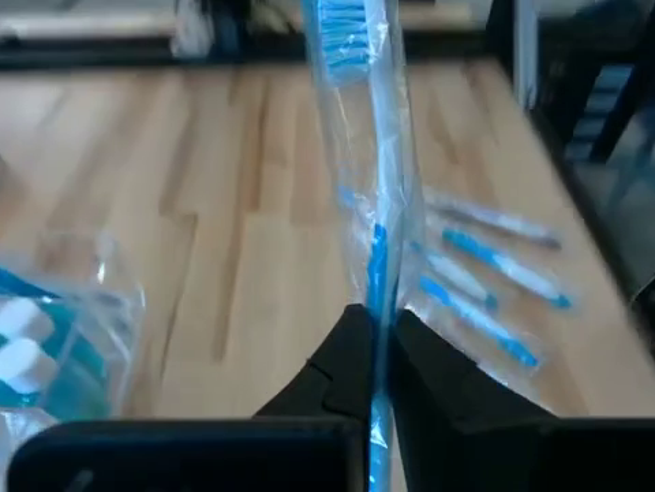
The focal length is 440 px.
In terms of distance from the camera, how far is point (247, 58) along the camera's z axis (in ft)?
2.085

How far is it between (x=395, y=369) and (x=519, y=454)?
0.047 m

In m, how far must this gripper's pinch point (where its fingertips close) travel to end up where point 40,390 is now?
0.253

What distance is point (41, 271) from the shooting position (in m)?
0.414

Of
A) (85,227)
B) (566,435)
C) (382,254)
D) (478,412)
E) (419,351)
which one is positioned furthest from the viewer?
(85,227)

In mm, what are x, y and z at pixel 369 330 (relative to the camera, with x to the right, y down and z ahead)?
(9, 17, 91)

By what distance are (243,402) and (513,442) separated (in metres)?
0.316

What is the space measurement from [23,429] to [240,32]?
531 millimetres

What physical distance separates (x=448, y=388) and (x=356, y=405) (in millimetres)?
15

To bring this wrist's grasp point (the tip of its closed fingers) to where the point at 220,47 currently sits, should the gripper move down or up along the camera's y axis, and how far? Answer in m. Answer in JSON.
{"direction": "up", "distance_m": 0.297}

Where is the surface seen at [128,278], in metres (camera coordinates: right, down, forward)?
(-0.183, 0.030, 0.409)

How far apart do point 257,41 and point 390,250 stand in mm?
611

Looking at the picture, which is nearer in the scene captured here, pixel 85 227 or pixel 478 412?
pixel 478 412

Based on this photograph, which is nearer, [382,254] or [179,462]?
[179,462]

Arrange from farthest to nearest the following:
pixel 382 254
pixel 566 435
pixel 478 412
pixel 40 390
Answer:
pixel 40 390, pixel 382 254, pixel 478 412, pixel 566 435

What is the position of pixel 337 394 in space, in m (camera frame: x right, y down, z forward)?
(0.002, 0.022, 0.065)

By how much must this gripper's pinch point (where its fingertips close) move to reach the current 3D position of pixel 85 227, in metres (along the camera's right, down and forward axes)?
(-0.259, -0.039, 0.344)

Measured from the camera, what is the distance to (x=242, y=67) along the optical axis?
65.8 centimetres

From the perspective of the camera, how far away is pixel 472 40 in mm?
637

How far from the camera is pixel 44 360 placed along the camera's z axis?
0.874ft

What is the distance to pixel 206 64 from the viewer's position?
645 mm

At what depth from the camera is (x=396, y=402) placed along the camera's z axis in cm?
8.8

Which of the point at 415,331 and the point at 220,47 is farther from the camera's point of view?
the point at 220,47

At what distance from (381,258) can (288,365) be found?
0.266 m

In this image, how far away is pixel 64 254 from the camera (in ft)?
1.389

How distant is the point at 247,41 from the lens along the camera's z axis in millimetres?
625

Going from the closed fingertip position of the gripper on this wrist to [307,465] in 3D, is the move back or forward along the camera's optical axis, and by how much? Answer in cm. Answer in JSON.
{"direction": "back", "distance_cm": 7.3}
